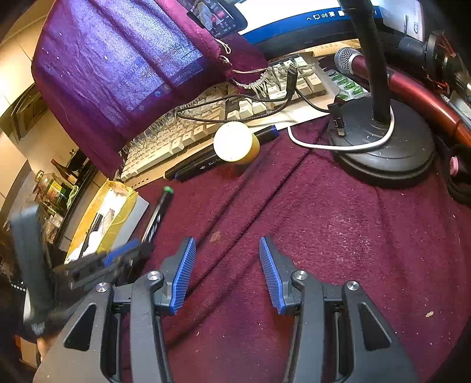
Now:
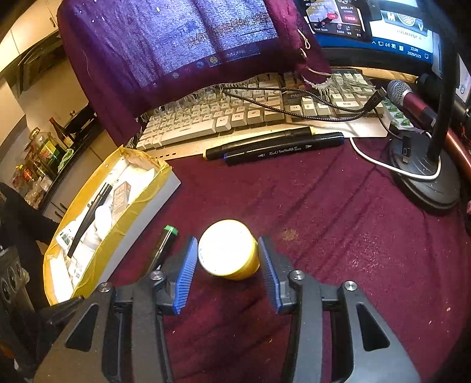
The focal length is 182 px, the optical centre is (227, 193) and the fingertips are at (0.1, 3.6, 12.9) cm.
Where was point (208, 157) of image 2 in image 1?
[167, 178]
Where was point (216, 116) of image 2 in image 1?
[172, 139]
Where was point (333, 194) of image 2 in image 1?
[259, 190]
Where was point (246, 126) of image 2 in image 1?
[195, 142]
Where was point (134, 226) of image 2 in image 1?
[115, 244]
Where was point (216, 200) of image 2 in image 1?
[173, 214]
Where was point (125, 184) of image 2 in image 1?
[110, 211]
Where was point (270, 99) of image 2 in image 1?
[214, 111]
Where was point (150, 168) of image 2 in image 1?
[129, 195]
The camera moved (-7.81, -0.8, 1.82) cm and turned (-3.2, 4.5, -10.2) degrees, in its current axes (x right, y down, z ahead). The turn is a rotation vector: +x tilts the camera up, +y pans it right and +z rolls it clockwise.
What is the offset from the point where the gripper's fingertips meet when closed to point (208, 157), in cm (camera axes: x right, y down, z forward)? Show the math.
Same point in image 1: (167, 178)
Lens distortion: small
Without the rotation = (167, 178) rotated by (3.2, -4.5, 10.2) degrees = (155, 155)
Parallax in x = 155 - 208 = -53 px
Pixels from centre = 155 - 227 = -72 px
Depth = (focal length * move right - pixels from centre * move ahead) / parallax = (182 * (-7.81) - (-72) * 1.82) / (-53) = (-1421.42 - (-131.04)) / (-53) = -1290.38 / (-53) = 24.3 cm
Right of the camera = (x - centre x) * depth / focal length = (208 - 227) * 24.3 / 182 = -2.5 cm
Down from the camera = (y - centre y) * depth / focal length = (157 - 193) * 24.3 / 182 = -4.8 cm
Offset = (right, down, depth) - fingertips = (-2.5, -4.8, 24.3) - (0.1, 3.6, 12.9) = (-2.6, -8.4, 11.4) cm
Between the fingers? no
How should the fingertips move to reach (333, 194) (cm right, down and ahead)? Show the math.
Same point in image 1: (259, 190)
Lens distortion: too large to triangulate
Depth by eye: about 14.3 cm
Right of the camera: about 9.5 cm
Down from the camera: about 0.0 cm
Offset = (right, down, depth) - fingertips = (9.5, 0.0, 14.3) - (0.1, 3.6, 12.9) = (9.4, -3.6, 1.4) cm
Between the fingers? no
